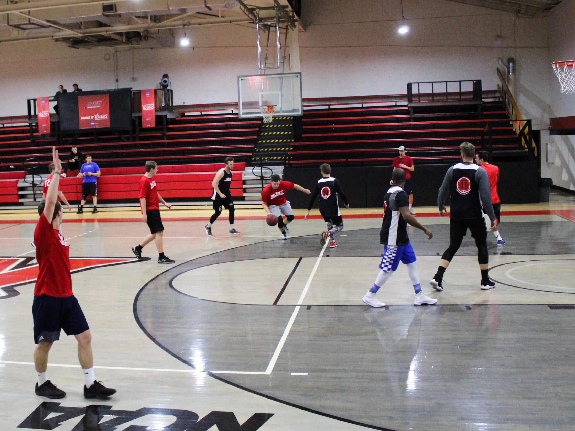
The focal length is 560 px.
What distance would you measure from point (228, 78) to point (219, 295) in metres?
17.0

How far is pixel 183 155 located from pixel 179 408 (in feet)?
54.6

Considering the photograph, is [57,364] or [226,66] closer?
[57,364]

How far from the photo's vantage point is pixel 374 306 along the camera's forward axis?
252 inches

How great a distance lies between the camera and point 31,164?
2086 centimetres

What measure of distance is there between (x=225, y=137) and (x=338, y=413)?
17.7 metres

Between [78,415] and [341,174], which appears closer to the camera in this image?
[78,415]

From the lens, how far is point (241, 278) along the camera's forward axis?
8.04 m

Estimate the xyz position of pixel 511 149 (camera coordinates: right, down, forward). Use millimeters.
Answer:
(6912, -2034, 17389)

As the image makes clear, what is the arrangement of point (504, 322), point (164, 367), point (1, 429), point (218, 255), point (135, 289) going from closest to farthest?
point (1, 429), point (164, 367), point (504, 322), point (135, 289), point (218, 255)

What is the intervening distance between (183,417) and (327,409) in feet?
3.33

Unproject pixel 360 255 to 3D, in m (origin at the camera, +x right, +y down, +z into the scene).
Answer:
(1.23, 0.68, 9.41)

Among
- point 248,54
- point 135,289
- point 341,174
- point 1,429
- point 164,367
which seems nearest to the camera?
point 1,429

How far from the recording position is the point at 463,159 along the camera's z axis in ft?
22.4

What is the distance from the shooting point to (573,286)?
6945mm

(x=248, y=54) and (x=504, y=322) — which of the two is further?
(x=248, y=54)

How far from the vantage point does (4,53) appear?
2479 centimetres

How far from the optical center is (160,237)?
30.2 feet

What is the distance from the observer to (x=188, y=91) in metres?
23.2

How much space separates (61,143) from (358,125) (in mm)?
11882

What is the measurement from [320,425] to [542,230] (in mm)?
9014

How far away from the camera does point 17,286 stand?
315 inches

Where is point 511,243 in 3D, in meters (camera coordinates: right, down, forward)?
(3.94, 0.50, 9.91)
